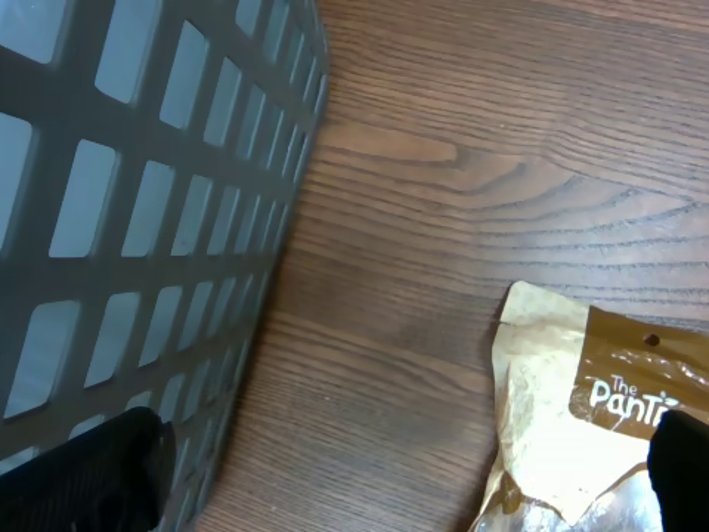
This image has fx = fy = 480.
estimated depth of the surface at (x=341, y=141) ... 291 mm
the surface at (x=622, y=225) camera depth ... 252 mm
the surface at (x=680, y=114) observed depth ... 245 mm
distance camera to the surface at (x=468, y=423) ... 274 mm
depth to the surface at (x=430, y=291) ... 279 mm
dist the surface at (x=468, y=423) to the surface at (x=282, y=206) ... 164 mm
